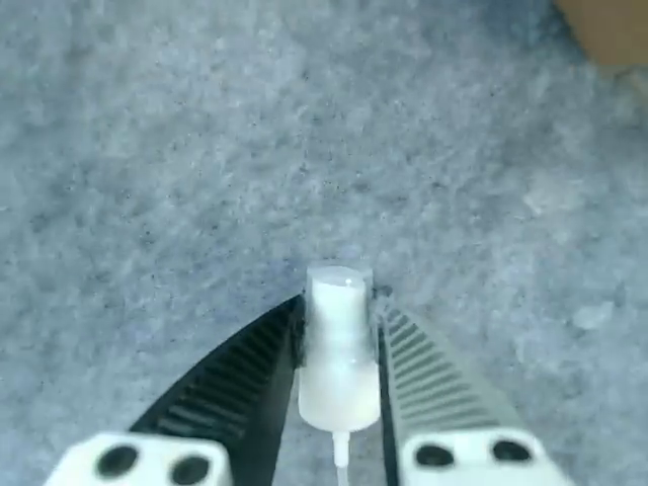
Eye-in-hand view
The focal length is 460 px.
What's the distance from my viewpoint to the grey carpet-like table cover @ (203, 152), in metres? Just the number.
0.115

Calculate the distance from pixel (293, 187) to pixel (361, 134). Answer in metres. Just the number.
0.022

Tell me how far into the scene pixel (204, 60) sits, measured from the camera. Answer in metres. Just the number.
0.109

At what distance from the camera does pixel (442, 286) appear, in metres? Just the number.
0.120

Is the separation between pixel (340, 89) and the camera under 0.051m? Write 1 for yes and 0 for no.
0

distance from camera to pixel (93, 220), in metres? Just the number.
0.125

